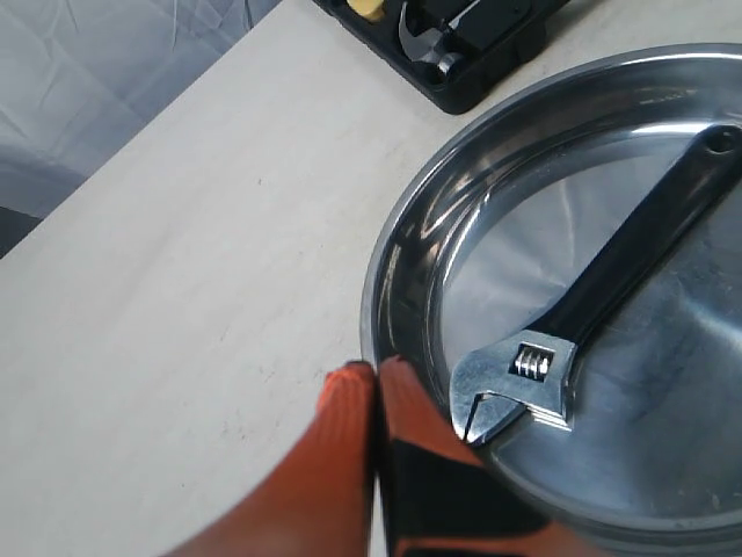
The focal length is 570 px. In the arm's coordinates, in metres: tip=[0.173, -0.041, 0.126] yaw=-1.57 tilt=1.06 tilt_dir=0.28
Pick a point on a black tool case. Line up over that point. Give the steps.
Black tool case: pixel (506, 35)
Going straight down, the gripper lands at: (534, 534)
Gap right in the image ≈ 0.035 m, ignoring height (the point only appears left of the landing spot because of the viewpoint)
Gap up in the image ≈ 0.274 m
Image right, in the arm's axes = (cos(yaw), sin(yaw)) = (cos(-1.57), sin(-1.57)) = (0.001, -1.000)
Image up, in the arm's axes = (-sin(yaw), cos(yaw)) = (1.000, 0.001)
Move = gap right * image right + gap up * image up = 0.035 * (0.001, -1.000) + 0.274 * (1.000, 0.001) = (0.274, -0.035) m
Goal = tip + move = (0.173, -0.041) + (0.274, -0.035) = (0.447, -0.076) m
Length of the move = sqrt(0.274^2 + (-0.035)^2) = 0.276 m
Lined up before the move (within 0.02 m)? 0.276 >= 0.02, so no
